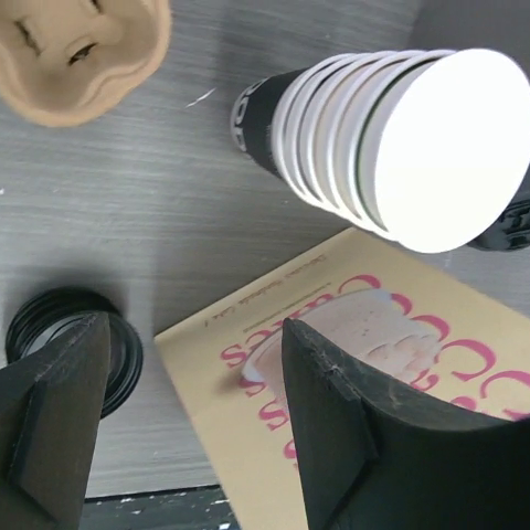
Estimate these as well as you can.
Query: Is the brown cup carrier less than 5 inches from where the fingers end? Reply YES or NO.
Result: NO
